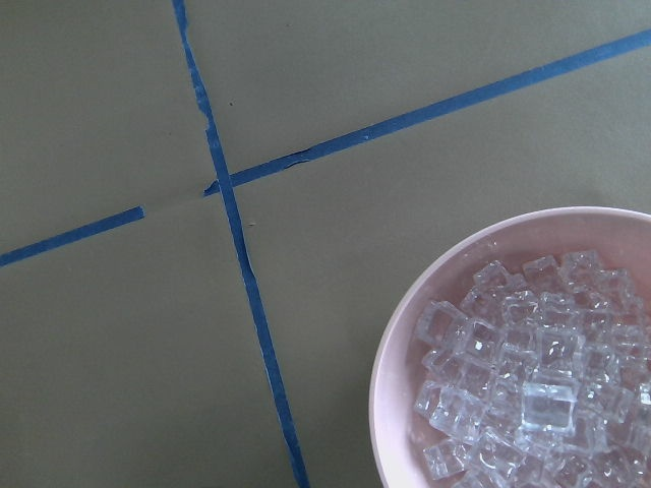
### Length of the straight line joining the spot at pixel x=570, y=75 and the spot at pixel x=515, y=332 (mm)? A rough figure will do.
Somewhere around 182mm.

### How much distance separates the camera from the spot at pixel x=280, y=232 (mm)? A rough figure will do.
Somewhere near 356mm.

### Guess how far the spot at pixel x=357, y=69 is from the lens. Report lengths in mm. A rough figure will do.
351mm.

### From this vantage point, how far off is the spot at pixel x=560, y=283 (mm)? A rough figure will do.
About 282mm.

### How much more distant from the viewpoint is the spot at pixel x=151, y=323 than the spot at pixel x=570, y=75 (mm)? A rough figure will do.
Around 50mm, I think.

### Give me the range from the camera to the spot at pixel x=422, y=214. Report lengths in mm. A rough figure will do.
It's about 337mm away.

